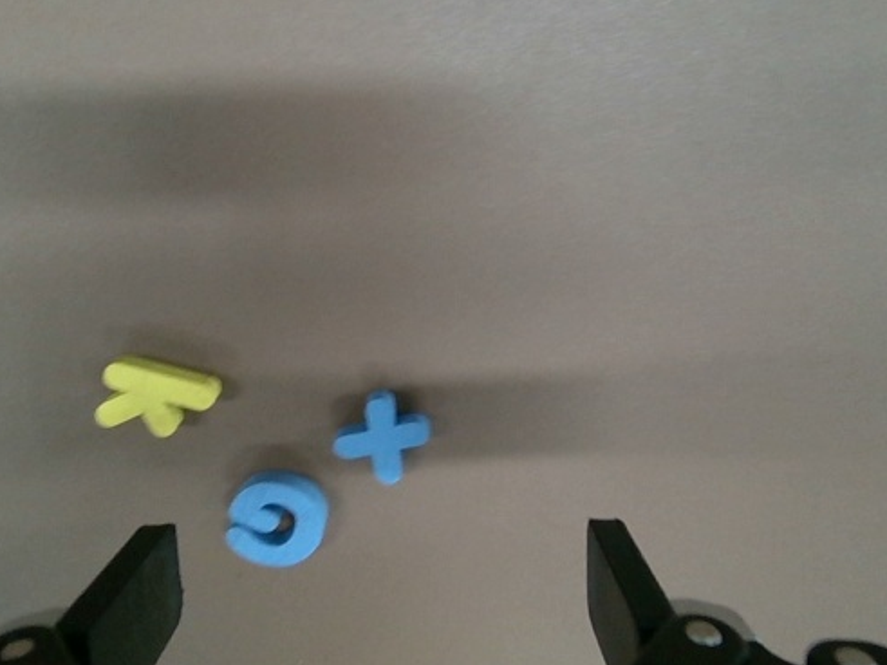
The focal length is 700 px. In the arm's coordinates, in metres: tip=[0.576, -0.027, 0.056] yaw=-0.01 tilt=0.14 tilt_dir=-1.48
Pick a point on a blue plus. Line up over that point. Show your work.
Blue plus: pixel (382, 440)
Where the gripper would land: (389, 427)
Gap right in the image ~ -0.002 m
Gap up in the image ~ -0.004 m
Image right, in the arm's axes = (cos(yaw), sin(yaw)) = (cos(-0.01), sin(-0.01)) = (1.000, -0.010)
Image up, in the arm's axes = (-sin(yaw), cos(yaw)) = (0.010, 1.000)
Move = gap right * image right + gap up * image up = -0.002 * (1.000, -0.010) + (-0.004) * (0.010, 1.000) = (-0.002, -0.004) m
Goal = tip + move = (0.576, -0.027) + (-0.002, -0.004) = (0.574, -0.031) m
Distance to move = sqrt((-0.002)**2 + (-0.004)**2) = 0.004 m
Already lined up (within 0.02 m)? 0.004 < 0.02, so yes
